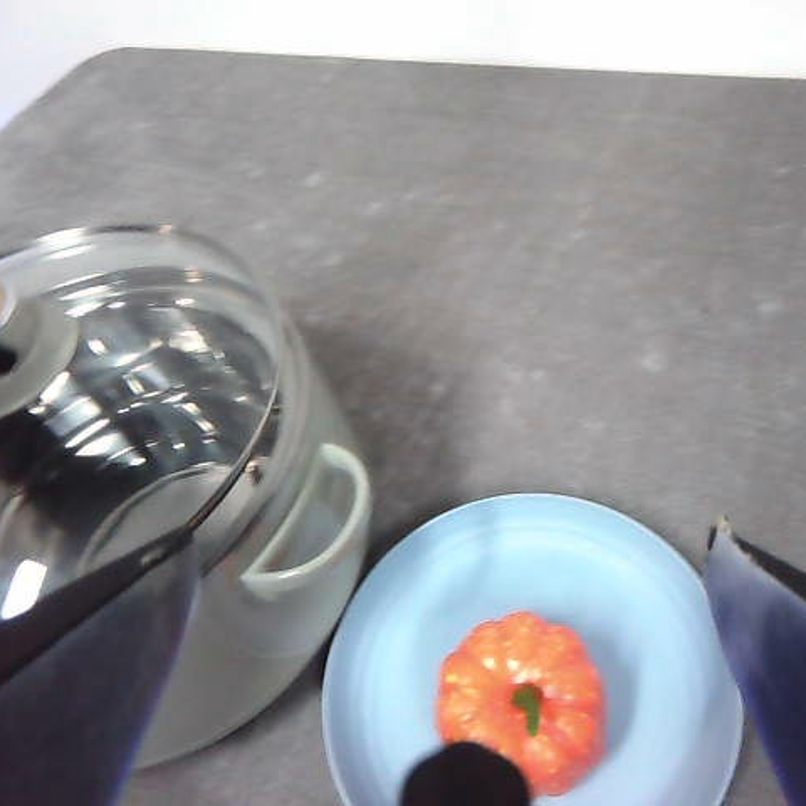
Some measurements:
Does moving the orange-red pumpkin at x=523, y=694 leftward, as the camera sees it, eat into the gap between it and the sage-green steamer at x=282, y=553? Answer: Yes
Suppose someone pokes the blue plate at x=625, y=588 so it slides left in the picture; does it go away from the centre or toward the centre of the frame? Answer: Toward the centre
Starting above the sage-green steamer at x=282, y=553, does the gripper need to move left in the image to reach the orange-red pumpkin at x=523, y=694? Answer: No
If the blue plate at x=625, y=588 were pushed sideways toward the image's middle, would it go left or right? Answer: Left
